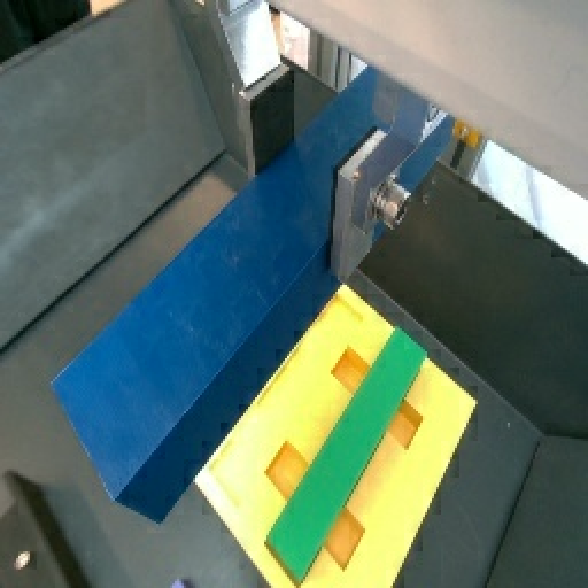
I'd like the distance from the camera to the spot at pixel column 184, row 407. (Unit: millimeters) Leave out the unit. 111
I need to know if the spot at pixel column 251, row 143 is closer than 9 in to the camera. Yes
